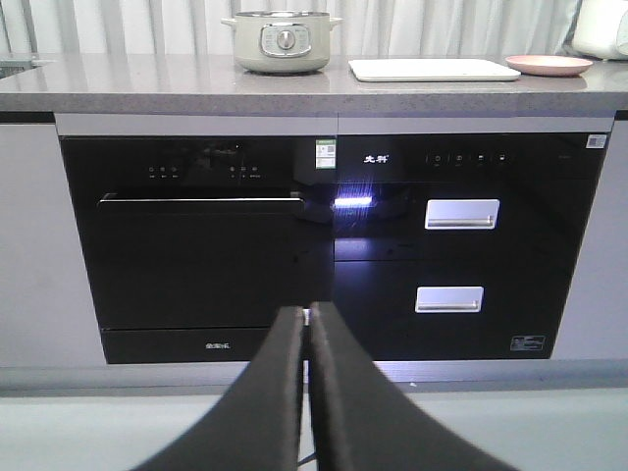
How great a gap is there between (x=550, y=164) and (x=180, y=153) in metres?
0.81

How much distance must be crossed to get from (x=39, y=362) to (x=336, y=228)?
862 millimetres

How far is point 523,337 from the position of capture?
4.216ft

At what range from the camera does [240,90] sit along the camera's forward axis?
1021 millimetres

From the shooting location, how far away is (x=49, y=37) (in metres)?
1.55

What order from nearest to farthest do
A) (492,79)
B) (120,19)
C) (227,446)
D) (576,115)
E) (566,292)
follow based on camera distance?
1. (227,446)
2. (576,115)
3. (492,79)
4. (566,292)
5. (120,19)

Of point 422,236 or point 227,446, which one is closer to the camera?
point 227,446

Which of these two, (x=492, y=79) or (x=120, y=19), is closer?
(x=492, y=79)

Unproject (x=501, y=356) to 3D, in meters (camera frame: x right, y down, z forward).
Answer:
(0.537, 0.382, 1.314)

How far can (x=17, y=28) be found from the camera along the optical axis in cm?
154.0

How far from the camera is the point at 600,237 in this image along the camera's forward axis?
3.805ft

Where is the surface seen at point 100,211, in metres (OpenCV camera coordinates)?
(-0.451, -0.007, 1.090)

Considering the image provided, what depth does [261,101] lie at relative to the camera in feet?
3.27

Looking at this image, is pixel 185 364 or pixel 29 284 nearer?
pixel 29 284

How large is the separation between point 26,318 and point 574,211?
1.34 meters

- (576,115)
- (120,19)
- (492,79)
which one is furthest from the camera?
(120,19)

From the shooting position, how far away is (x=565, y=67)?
112.8cm

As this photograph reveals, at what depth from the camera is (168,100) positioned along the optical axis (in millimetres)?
994

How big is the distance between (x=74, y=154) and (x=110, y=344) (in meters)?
0.51

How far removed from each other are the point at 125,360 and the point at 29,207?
18.39 inches

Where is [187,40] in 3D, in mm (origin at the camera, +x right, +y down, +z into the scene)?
(-364, -555, 1553)

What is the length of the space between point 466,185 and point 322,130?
0.35 meters

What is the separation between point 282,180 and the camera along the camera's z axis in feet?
3.54
